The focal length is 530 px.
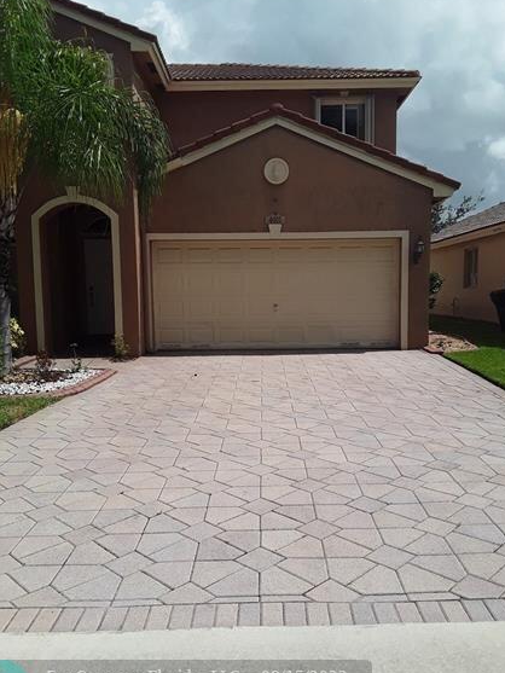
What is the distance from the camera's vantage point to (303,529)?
3.80 metres

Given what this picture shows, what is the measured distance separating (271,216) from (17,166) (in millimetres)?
5524

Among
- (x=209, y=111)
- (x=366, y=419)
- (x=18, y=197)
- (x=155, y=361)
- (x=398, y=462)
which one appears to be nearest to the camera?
(x=398, y=462)

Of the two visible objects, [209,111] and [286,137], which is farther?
[209,111]

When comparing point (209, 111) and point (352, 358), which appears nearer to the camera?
point (352, 358)

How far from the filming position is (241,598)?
3.01m

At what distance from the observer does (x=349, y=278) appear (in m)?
12.6

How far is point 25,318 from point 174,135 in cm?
696

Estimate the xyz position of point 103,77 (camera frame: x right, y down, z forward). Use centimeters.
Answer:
(-243, -420, 872)

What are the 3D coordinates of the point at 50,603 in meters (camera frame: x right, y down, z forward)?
(-1.15, 1.52, 3.00)

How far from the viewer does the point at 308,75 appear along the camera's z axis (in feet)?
49.8

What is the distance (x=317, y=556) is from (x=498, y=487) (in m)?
2.01

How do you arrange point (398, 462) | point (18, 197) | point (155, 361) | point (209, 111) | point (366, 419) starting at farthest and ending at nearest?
point (209, 111) > point (155, 361) > point (18, 197) > point (366, 419) > point (398, 462)

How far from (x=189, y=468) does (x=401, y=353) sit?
319 inches

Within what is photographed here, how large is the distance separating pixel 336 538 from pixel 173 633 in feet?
4.51

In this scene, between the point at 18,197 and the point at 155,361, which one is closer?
the point at 18,197

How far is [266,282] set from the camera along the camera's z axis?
12619 mm

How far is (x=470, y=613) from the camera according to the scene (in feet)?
9.36

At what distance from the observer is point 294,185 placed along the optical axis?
12.1 meters

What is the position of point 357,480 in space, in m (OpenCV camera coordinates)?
(0.93, 1.28, 4.71)

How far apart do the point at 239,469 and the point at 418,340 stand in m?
8.68

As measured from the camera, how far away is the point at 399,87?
48.6ft

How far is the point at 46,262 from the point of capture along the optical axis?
1193cm
